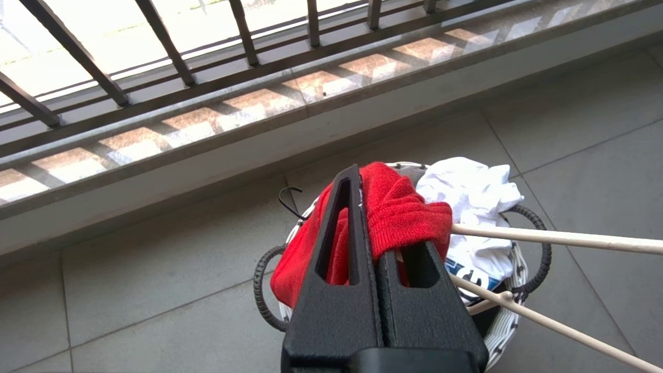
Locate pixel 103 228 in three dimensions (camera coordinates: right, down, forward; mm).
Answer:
(-577, 107, 916)

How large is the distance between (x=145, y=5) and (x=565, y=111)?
3.603ft

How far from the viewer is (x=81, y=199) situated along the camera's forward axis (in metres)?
0.766

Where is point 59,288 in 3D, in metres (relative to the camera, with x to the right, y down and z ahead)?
(-0.677, 0.254, 0.897)

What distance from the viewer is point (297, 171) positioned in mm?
1004

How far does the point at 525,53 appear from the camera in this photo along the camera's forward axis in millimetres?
909

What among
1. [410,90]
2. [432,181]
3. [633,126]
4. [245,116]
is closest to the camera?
[432,181]

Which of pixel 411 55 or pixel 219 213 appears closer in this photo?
pixel 411 55

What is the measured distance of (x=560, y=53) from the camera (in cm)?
97.7

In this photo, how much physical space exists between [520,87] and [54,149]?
3.843 ft

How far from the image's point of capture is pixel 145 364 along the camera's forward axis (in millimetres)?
835

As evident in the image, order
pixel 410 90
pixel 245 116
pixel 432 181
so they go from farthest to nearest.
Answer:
pixel 410 90 → pixel 245 116 → pixel 432 181

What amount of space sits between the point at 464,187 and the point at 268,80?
45.2 centimetres

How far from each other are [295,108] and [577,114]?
85.8 centimetres

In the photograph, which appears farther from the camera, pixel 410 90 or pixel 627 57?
pixel 627 57

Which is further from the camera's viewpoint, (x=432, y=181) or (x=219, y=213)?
(x=219, y=213)

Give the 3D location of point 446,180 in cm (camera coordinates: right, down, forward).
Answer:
(18.7, -1.0, 59.1)

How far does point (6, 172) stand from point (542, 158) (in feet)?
4.123

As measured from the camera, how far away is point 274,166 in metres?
0.953

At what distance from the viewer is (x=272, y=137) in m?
0.823

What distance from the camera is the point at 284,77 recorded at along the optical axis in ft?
2.523

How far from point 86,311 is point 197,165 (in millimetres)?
466

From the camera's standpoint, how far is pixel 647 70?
3.656 feet
